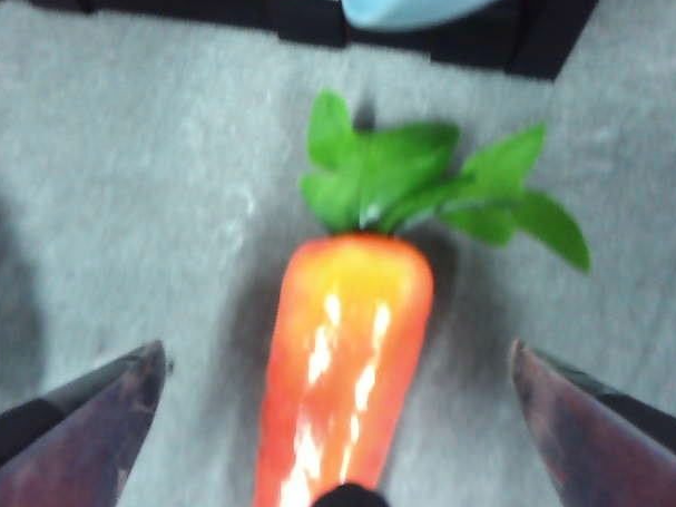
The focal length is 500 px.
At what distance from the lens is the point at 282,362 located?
12.6 centimetres

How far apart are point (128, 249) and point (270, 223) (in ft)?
0.16

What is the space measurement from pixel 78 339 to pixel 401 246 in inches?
4.46

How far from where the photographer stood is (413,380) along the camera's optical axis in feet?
0.50

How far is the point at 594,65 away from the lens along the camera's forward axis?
0.17m

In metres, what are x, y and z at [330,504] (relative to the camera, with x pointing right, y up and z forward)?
(-0.002, -0.049, 0.098)

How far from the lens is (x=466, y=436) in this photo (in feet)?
0.49

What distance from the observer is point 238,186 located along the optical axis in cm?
17.2

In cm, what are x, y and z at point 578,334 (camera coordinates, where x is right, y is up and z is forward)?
(7.2, -2.4, 15.1)

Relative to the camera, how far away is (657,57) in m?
0.16

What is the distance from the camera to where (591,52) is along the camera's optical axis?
167mm

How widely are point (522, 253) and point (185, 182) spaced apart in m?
0.11

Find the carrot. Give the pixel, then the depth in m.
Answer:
(344, 371), 0.120 m

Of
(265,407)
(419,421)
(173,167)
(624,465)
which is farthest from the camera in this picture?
(173,167)

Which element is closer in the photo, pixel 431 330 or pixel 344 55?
pixel 431 330

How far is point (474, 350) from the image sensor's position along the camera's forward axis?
153mm

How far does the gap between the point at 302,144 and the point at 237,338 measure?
0.07 metres

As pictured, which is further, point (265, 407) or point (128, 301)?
point (128, 301)
